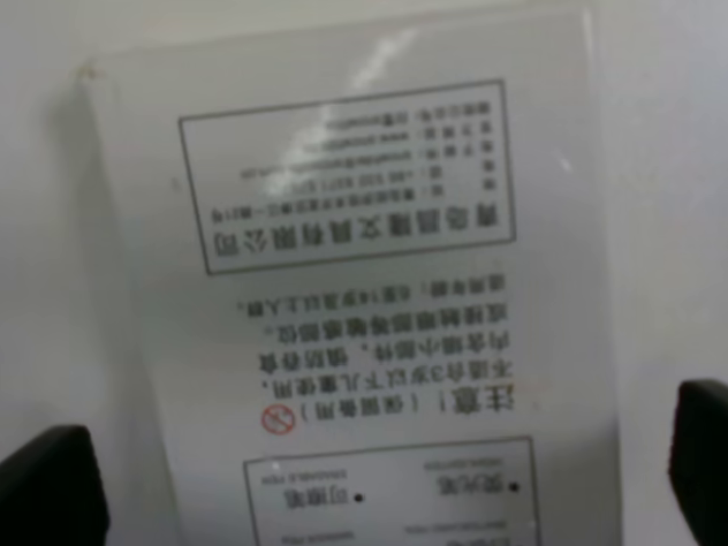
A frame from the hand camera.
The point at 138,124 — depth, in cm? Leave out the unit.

10.6

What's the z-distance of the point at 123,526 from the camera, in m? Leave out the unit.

0.154

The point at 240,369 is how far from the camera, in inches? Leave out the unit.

4.4

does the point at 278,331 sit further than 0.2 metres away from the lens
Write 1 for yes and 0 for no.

0

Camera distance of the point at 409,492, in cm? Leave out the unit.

11.6

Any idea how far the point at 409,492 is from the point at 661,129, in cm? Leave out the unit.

8.4

